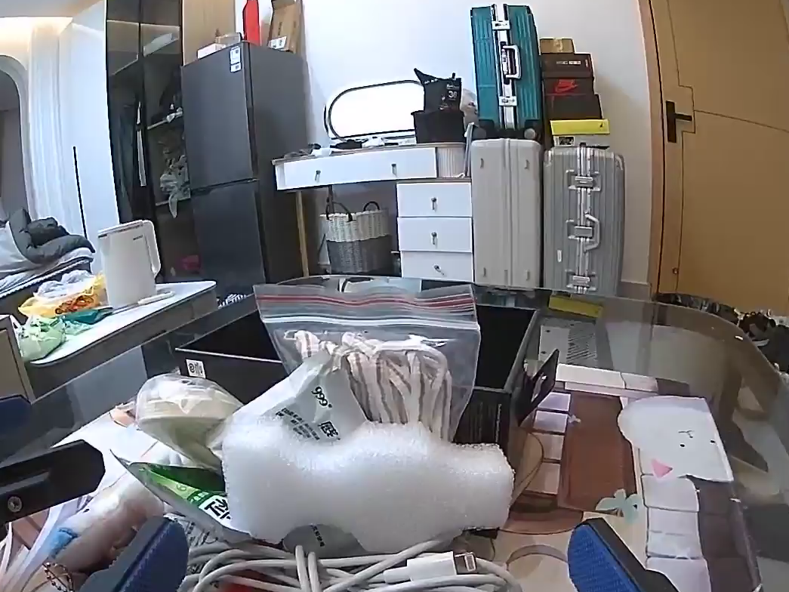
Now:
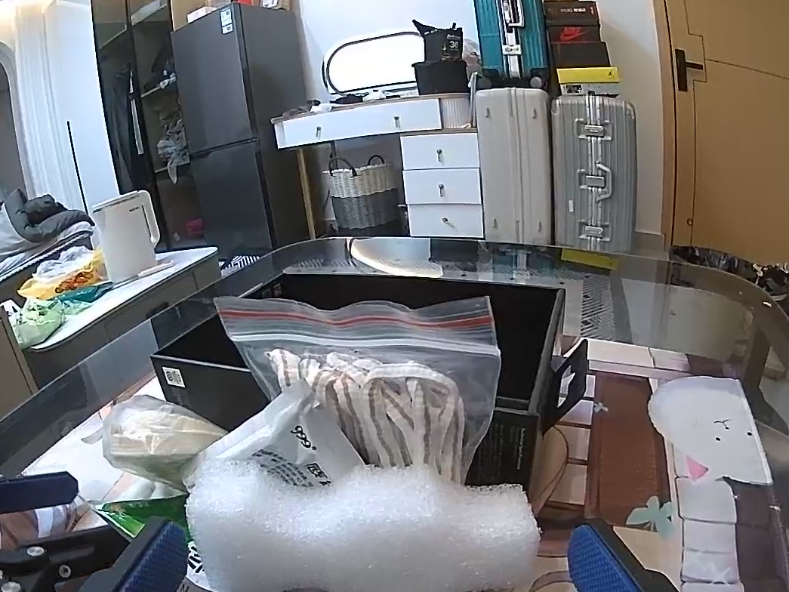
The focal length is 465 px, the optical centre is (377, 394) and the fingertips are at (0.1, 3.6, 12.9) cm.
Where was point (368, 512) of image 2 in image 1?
[371, 459]
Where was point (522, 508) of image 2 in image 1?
[498, 459]
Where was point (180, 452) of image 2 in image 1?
[209, 416]
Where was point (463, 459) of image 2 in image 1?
[450, 421]
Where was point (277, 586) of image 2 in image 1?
[293, 521]
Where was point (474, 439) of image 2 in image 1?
[459, 405]
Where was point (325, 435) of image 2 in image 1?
[340, 396]
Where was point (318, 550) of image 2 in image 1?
[330, 489]
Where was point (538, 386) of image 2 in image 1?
[513, 374]
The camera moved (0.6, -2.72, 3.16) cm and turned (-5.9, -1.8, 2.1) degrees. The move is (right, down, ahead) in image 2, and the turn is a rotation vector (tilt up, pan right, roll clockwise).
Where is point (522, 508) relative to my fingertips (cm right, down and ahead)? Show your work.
In image 1: (498, 459)
Lens distortion: small
With the camera's turn undone = (498, 459) rotated by (5.9, 1.8, -2.1) degrees = (514, 406)
Disparity in y = 406 - 508 = -102 px
Pixels from centre = 406 - 394 = 12 px
Depth = (focal length · move down - pixels from centre · move ahead) / disparity = (465 · (-2.72) - 12 · 3.16) / (-102) = (-1264.8 - 37.92) / (-102) = -1302.72 / (-102) = 12.8 cm
Right of the camera ≈ 4.2 cm
Down from the camera ≈ 3.3 cm
From the fingertips = (right, down, depth) - fingertips = (4.2, 3.3, 12.8) - (0.1, 3.6, 12.9) = (4.1, -0.3, -0.1) cm
Would closing now pinch that exact spot? maybe
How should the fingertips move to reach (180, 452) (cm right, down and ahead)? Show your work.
In image 1: (209, 416)
Lens distortion: small
With the camera's turn undone = (209, 416) rotated by (5.9, 1.8, -2.1) degrees = (225, 374)
Disparity in y = 374 - 452 = -78 px
Pixels from centre = 374 - 394 = -20 px
Depth = (focal length · move down - pixels from centre · move ahead) / disparity = (465 · (-2.72) - (-20) · 3.16) / (-78) = (-1264.8 - (-63.2)) / (-78) = -1201.6 / (-78) = 15.4 cm
Right of the camera ≈ -7.0 cm
Down from the camera ≈ 2.1 cm
From the fingertips = (right, down, depth) - fingertips = (-7.0, 2.1, 15.4) - (0.1, 3.6, 12.9) = (-7.1, -1.5, 2.5) cm
Would closing now pinch that exact spot? no
